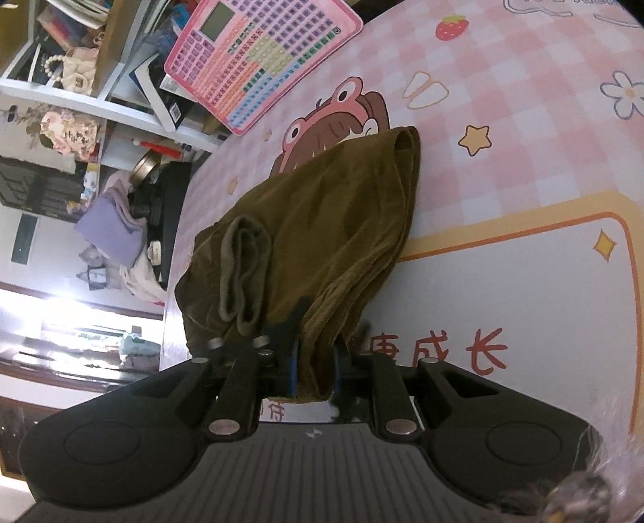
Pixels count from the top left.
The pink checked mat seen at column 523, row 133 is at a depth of 141 millimeters.
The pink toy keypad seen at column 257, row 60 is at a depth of 369 millimeters.
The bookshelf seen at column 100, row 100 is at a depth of 443 millimeters.
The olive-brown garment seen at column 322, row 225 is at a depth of 246 millimeters.
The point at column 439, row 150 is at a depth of 192 millimeters.
